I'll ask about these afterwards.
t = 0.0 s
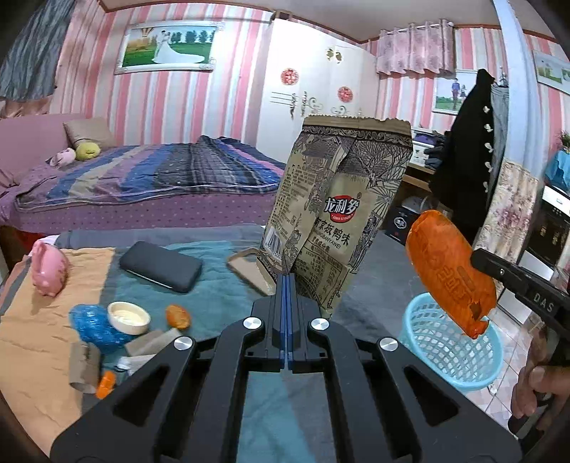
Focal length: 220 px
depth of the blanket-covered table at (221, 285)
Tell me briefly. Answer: It's 13.6 in away.
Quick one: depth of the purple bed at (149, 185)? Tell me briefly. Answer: Approximately 31.7 in.
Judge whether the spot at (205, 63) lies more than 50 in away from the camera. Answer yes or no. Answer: Yes.
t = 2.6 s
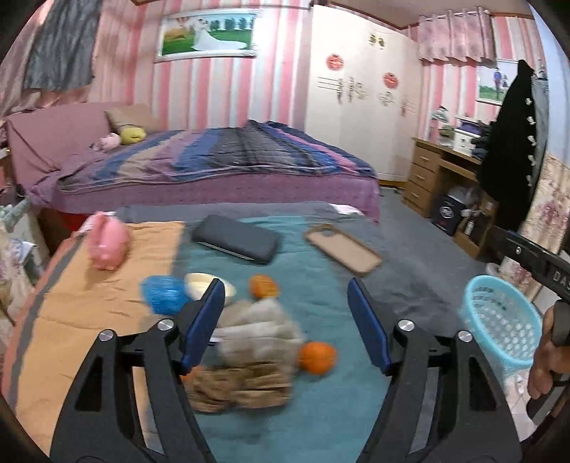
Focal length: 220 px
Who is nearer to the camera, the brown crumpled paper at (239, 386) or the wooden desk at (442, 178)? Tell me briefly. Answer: Should be the brown crumpled paper.
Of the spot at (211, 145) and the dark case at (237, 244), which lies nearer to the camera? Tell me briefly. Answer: The dark case at (237, 244) sits closer.
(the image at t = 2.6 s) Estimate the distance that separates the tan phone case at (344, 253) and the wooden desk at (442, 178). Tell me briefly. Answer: About 77.7 in, straight-line.
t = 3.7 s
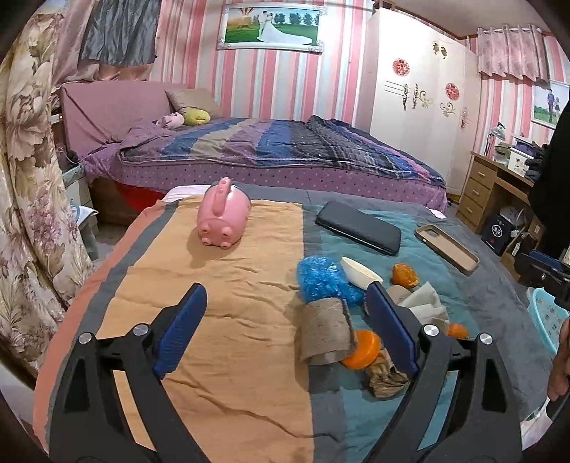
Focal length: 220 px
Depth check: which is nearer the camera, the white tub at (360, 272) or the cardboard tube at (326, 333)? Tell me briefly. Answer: That would be the cardboard tube.
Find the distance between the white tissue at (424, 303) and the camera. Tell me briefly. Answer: Depth: 7.8 in.
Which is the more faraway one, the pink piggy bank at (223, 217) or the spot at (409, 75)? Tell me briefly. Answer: The farther one is the spot at (409, 75).
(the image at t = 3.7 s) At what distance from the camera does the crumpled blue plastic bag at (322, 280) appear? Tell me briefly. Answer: Around 8.7 in.
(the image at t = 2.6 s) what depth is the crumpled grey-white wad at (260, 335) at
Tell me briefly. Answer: The camera is 7.6 in from the crumpled grey-white wad at (260, 335).
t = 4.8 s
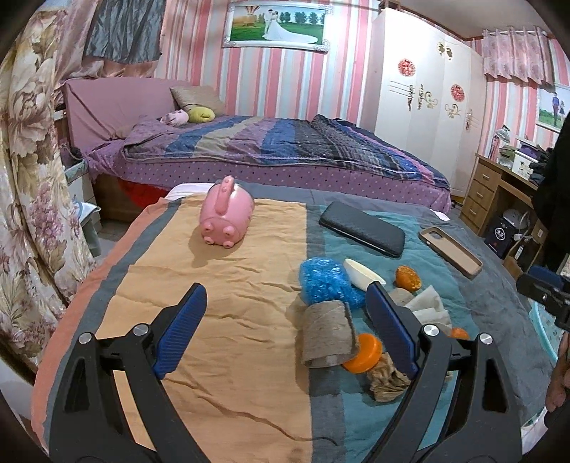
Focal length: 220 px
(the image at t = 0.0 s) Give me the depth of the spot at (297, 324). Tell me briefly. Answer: The camera is 3.2 in from the spot at (297, 324).
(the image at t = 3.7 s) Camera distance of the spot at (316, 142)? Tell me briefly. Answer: 39.9 in or so.
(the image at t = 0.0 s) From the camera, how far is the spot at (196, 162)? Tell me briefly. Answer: It's 44.0 in away.
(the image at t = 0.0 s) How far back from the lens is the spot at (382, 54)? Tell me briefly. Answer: Estimated at 83.6 in.
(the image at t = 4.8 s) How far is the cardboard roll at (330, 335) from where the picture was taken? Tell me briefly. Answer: Roughly 6.4 in from the viewpoint.
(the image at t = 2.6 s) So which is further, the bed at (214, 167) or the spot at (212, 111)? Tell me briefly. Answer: I'd go with the spot at (212, 111).
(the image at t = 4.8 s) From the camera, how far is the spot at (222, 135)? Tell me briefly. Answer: 39.7 in or so.
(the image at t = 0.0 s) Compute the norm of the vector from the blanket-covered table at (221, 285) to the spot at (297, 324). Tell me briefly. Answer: Roughly 11.5 in.
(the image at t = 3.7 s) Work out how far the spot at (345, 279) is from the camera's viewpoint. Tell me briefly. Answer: Roughly 9.0 in.
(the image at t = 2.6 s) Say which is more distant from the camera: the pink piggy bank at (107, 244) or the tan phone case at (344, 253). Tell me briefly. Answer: The tan phone case is the farther one.
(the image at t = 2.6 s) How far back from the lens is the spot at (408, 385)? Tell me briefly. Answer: I'd say 1.7 in.
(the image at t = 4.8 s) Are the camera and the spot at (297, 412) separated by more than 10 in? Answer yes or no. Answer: No.
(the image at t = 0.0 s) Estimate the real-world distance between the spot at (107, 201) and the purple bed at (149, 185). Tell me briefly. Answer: ~8.2 in
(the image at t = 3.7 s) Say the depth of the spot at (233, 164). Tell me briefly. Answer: Estimated at 34.5 in.
